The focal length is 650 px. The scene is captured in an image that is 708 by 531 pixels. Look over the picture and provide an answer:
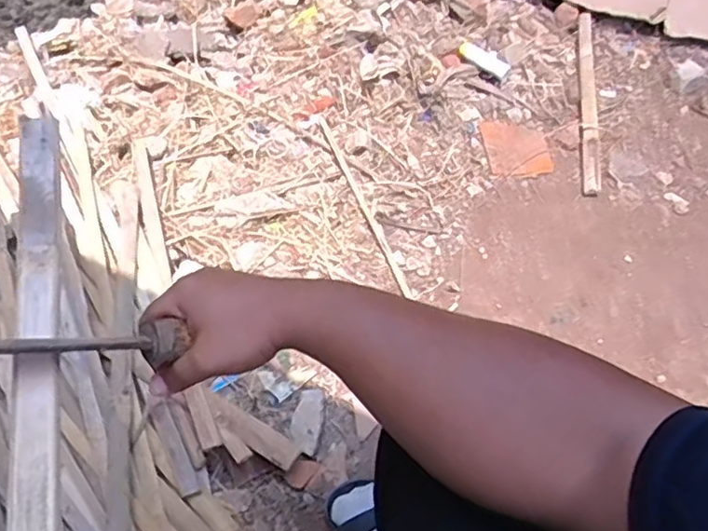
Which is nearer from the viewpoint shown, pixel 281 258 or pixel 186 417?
pixel 186 417

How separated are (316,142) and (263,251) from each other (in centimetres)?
27.1

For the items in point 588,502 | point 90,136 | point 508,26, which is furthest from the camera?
point 508,26

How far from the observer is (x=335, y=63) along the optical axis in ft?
4.423

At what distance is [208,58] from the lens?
1374 mm

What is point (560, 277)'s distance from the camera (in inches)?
42.67

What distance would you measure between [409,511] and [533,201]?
0.826 meters

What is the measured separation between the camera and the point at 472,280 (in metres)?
1.068

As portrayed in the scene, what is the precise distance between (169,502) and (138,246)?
16.29 inches

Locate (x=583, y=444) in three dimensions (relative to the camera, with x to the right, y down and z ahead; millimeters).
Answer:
(126, 98, 352)

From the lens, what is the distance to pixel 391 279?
1056mm

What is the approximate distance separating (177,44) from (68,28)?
10.23 inches

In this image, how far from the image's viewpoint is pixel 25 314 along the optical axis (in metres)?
0.442

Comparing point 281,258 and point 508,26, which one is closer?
point 281,258

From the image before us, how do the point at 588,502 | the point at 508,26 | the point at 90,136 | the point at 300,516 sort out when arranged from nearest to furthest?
the point at 588,502, the point at 300,516, the point at 90,136, the point at 508,26

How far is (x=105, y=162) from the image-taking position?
1177mm

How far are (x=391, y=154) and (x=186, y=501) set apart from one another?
2.327 ft

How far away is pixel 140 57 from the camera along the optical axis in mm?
1359

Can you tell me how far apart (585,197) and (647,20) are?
0.635m

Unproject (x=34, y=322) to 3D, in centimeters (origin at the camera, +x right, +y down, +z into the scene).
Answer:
(-21.4, 3.9, 44.2)

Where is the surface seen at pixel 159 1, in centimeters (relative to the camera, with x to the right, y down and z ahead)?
(-43.9, -59.7, 149.0)

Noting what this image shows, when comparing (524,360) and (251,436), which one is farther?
(251,436)

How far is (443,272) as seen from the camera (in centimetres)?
108.4
